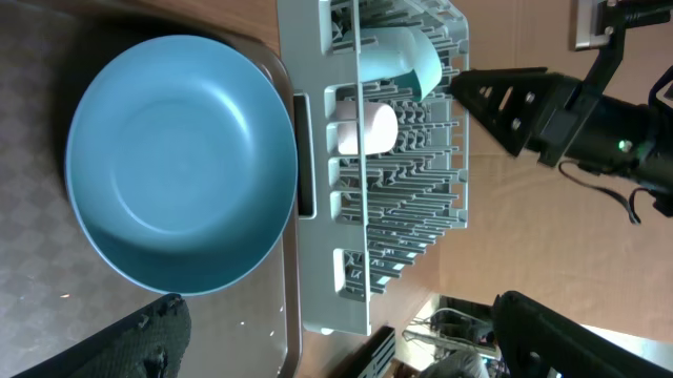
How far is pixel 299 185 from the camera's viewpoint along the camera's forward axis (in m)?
0.411

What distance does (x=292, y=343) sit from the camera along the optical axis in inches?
17.17

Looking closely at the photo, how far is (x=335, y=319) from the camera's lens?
42.5 cm

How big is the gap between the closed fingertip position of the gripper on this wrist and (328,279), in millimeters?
333

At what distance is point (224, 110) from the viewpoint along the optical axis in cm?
32.9

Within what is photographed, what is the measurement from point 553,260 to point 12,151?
38.13 inches

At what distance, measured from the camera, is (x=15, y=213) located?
0.211 metres

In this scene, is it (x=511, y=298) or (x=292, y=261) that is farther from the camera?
(x=292, y=261)

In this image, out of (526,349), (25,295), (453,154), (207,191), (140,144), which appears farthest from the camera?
(453,154)

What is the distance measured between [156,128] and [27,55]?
88mm

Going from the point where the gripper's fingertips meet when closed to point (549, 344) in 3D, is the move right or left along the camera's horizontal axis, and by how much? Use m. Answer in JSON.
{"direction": "right", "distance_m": 0.044}

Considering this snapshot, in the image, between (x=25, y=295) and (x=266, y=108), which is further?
(x=266, y=108)

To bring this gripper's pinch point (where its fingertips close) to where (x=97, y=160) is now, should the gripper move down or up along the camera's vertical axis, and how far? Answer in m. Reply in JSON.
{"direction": "up", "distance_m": 0.055}

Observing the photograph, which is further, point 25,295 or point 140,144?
point 140,144

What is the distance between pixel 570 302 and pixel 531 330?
935mm

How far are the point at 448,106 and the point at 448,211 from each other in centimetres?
23.6

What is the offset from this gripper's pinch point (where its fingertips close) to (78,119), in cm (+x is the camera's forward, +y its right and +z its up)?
(10.2, -15.1, 7.5)

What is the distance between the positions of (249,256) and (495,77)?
26.0 cm

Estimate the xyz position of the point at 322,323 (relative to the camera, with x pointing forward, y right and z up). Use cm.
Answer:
(43.5, -2.1, -17.2)

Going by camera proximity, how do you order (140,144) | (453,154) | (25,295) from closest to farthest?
(25,295) → (140,144) → (453,154)

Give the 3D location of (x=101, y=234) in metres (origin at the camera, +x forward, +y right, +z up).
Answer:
(0.236, -0.166, -0.031)

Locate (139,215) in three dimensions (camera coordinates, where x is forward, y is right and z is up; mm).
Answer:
(273, -161, -21)

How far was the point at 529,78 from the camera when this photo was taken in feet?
0.826

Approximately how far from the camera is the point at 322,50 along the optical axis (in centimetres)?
36.8

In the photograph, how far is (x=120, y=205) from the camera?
26.0 cm

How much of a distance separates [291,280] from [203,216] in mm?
152

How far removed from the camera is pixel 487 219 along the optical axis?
893mm
